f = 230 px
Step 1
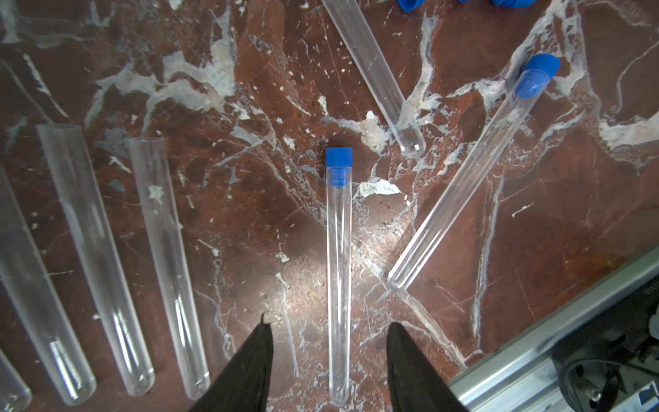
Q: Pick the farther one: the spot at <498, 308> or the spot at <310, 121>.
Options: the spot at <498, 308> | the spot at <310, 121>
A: the spot at <498, 308>
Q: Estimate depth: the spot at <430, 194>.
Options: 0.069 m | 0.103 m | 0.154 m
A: 0.154 m
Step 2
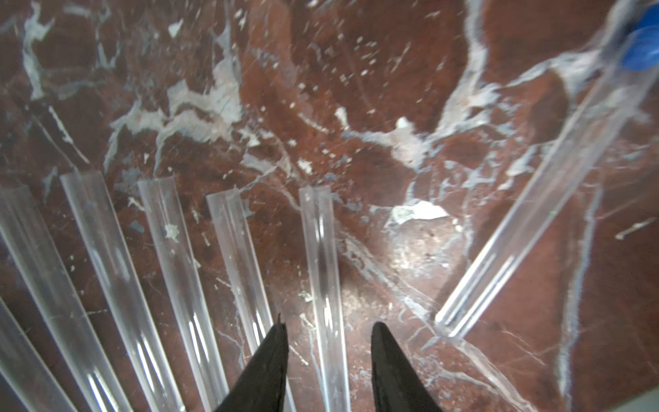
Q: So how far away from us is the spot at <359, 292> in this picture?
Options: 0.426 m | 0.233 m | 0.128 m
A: 0.128 m
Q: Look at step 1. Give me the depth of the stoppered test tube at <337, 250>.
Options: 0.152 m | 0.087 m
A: 0.152 m
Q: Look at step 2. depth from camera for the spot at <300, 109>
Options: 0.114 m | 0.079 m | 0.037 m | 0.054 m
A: 0.114 m
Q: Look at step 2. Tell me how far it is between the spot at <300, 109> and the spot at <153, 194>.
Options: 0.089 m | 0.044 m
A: 0.089 m
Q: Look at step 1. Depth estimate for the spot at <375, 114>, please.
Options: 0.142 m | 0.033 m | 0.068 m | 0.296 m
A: 0.142 m
